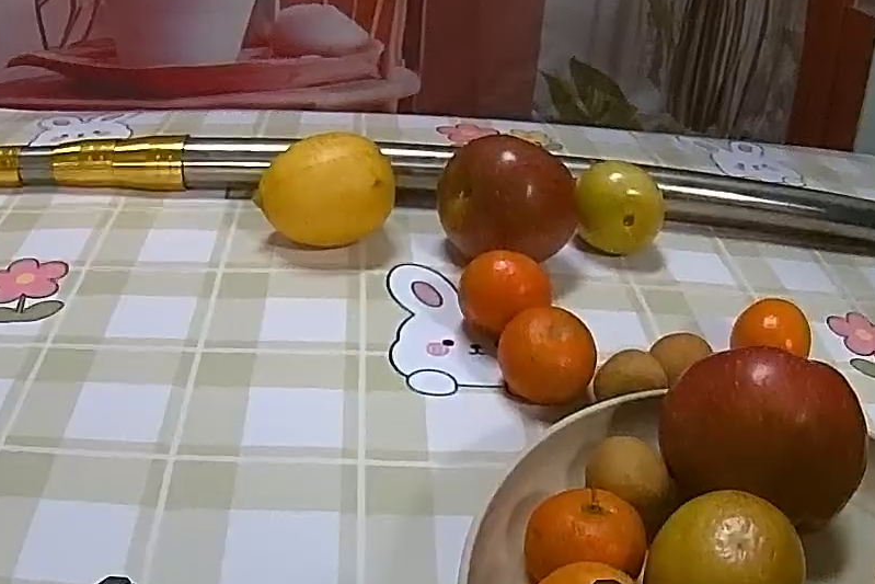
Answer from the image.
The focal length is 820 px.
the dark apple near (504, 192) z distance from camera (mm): 346
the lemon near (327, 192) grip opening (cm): 6.1
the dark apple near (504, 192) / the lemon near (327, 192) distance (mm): 78
